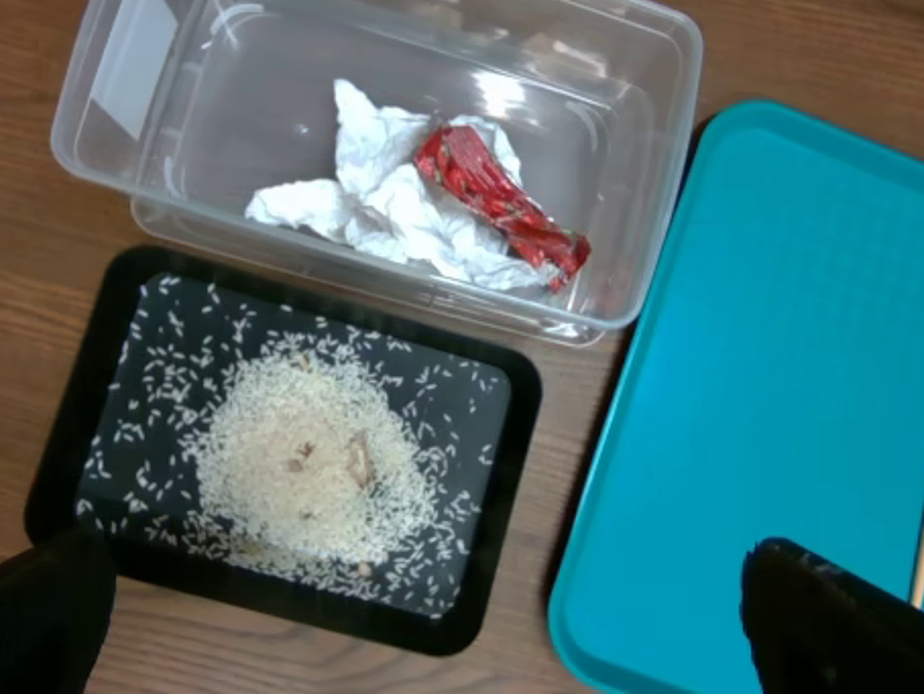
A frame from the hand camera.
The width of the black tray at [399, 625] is 20 centimeters.
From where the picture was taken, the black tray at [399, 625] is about 42 centimeters away.
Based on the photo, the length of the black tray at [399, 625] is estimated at 29 centimeters.
